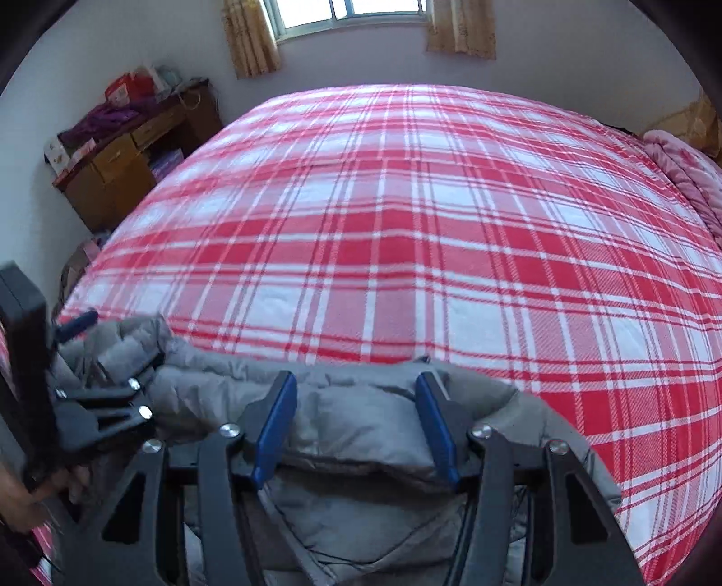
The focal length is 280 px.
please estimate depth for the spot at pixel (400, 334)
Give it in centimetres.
19.3cm

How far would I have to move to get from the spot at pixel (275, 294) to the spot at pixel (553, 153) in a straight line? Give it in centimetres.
52.9cm

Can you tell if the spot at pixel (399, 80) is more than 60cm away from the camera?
Yes

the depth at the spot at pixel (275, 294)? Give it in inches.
9.2in

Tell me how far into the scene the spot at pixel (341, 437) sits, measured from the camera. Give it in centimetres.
10.5cm

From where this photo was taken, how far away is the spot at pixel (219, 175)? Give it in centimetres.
41.0cm

